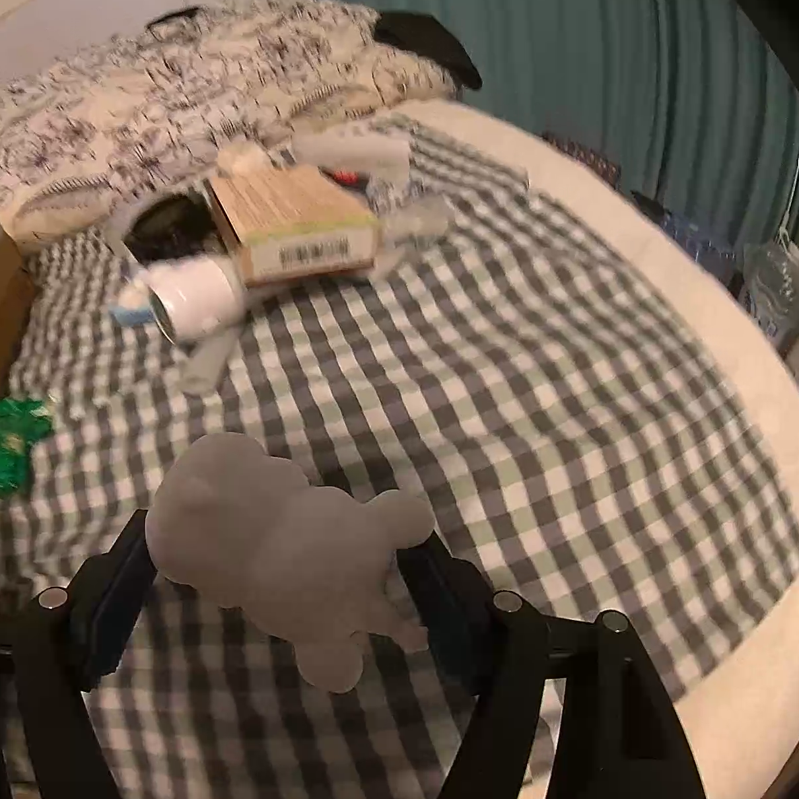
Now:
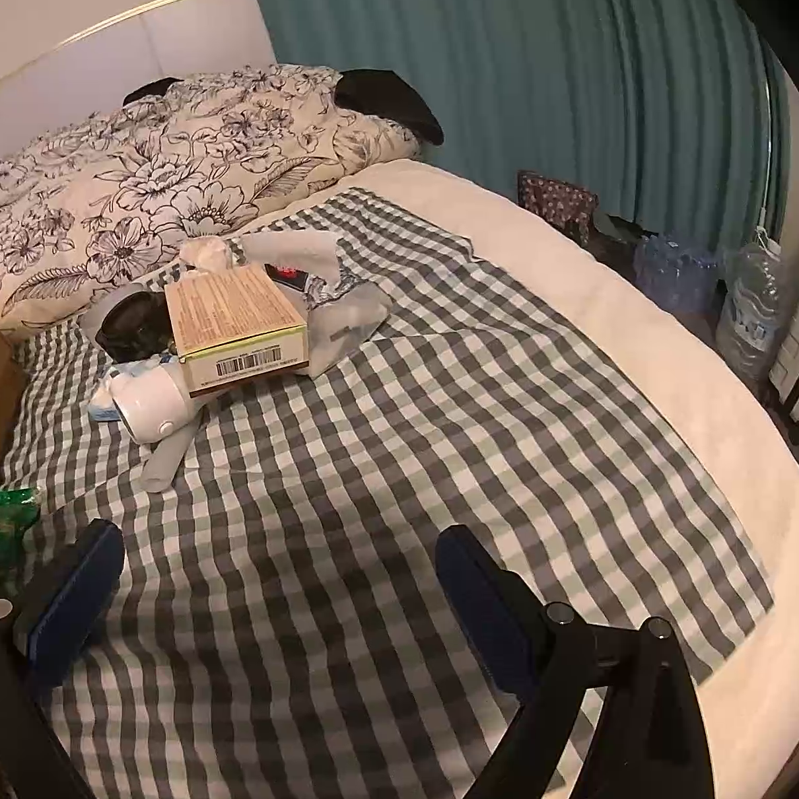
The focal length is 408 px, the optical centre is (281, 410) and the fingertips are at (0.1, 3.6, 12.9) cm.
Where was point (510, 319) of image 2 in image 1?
[572, 250]
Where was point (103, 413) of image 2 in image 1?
[130, 314]
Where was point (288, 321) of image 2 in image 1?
[357, 214]
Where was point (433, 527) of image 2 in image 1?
[521, 439]
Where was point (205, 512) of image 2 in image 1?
[257, 418]
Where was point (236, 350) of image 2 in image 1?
[302, 238]
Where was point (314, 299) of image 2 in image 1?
[377, 203]
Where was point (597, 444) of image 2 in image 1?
[662, 378]
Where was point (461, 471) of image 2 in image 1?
[542, 386]
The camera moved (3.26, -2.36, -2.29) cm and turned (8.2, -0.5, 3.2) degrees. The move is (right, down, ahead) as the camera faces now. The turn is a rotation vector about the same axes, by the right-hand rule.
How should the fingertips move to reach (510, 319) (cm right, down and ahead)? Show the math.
Same point in image 1: (572, 250)
Lens distortion: too large to triangulate
Estimated depth ≈ 22.7 cm
Right of the camera ≈ 14.7 cm
Down from the camera ≈ -5.8 cm
Offset = (right, down, depth) - fingertips = (14.7, -5.8, 22.7) - (0.1, 3.6, 12.9) = (14.6, -9.4, 9.8) cm
Between the fingers? no
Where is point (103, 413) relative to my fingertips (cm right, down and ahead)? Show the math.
Same point in image 1: (130, 314)
Lens distortion: too large to triangulate
Estimated depth ≈ 29.3 cm
Right of the camera ≈ -13.7 cm
Down from the camera ≈ 0.2 cm
Offset = (right, down, depth) - fingertips = (-13.7, 0.2, 29.3) - (0.1, 3.6, 12.9) = (-13.8, -3.4, 16.4) cm
Between the fingers? no
